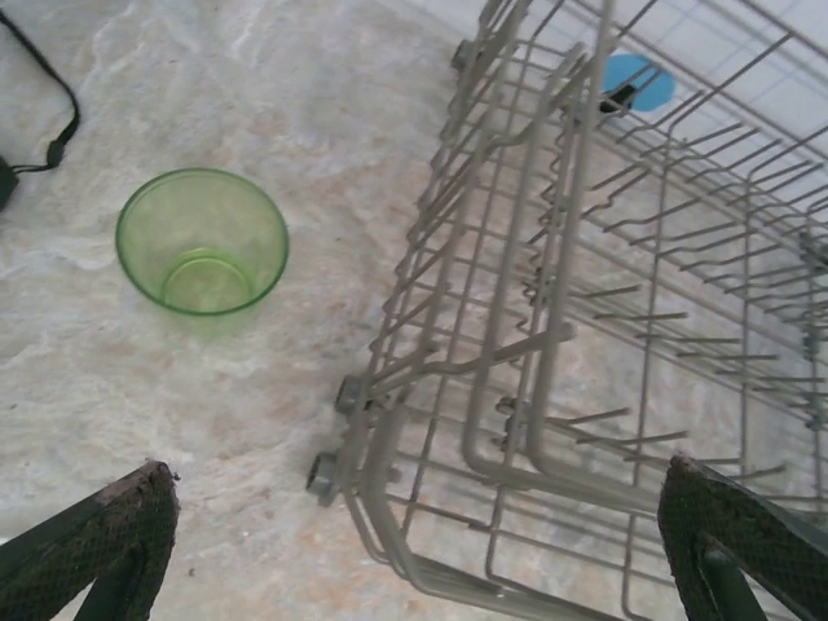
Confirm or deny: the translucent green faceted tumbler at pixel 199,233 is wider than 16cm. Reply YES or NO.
NO

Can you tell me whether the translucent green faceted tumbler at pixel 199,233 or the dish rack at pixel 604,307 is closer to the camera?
the translucent green faceted tumbler

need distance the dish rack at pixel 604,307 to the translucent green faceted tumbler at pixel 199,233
roughly 344mm

